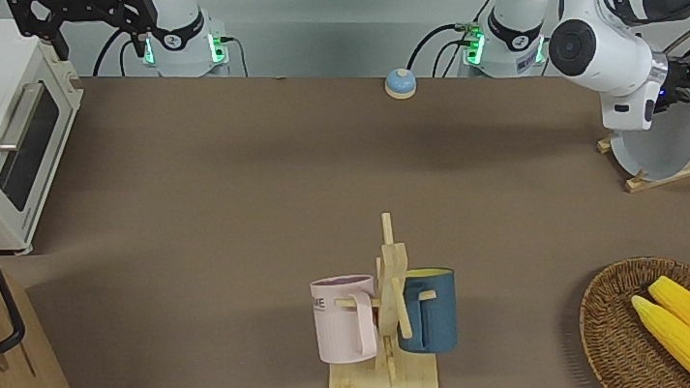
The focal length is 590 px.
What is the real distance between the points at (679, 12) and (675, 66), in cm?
16.9
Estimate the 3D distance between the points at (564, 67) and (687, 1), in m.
0.157
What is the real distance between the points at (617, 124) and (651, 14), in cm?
18.1
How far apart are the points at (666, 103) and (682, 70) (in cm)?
8.5
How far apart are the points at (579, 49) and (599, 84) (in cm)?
6.6
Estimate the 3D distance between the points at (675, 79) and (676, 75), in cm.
0.6
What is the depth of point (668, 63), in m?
0.863
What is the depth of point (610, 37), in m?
0.758
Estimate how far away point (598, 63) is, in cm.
75.9
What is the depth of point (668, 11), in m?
0.729
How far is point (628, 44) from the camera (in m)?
0.780
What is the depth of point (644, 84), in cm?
82.9
